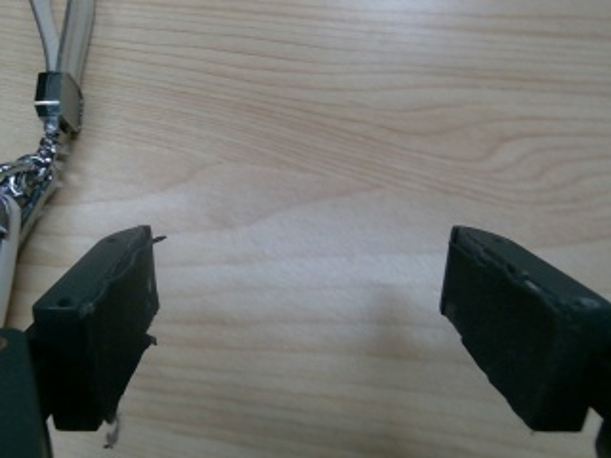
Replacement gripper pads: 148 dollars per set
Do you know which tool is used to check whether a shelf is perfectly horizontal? A spirit level
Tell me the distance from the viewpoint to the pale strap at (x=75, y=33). approx. 14.3 cm
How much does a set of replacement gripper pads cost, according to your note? A set of replacement gripper pads costs 148 dollars.
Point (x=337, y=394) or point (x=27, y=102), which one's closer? point (x=337, y=394)
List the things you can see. Wood-grain surface, pale strap with metal fittings, two dark gripper fingers
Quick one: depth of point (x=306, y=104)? approx. 14.7 cm
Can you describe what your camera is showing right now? I'm looking down at a light wood-grain surface that is mostly empty. Two dark gripper fingers with ragged edges reach in from the lower left and lower right, with a wide gap between them. At the left edge there is part of a pale strap with shiny metal fittings.
